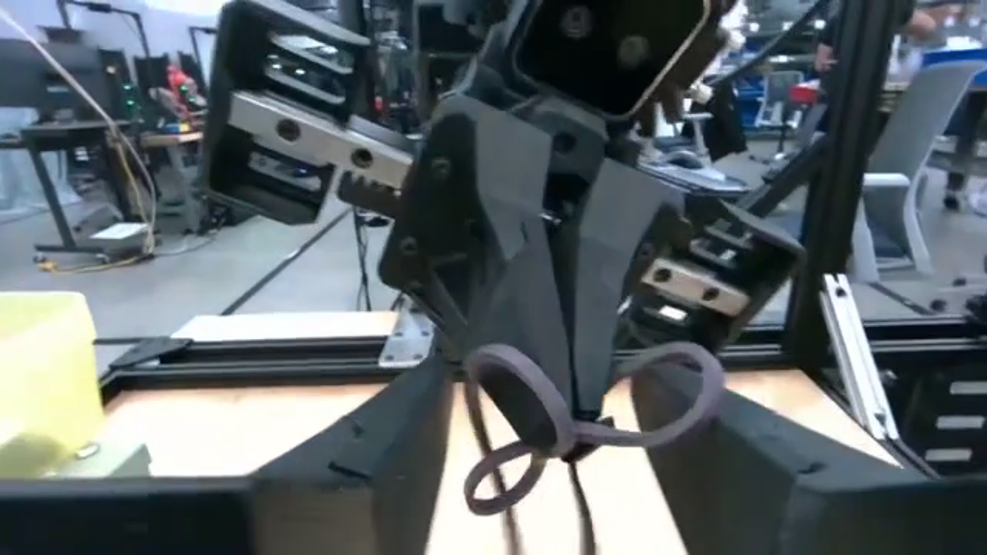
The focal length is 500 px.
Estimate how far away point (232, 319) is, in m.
0.662
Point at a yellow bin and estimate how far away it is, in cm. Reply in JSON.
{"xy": [50, 378], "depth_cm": 21.5}
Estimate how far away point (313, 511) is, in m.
0.045
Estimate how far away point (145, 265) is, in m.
3.441
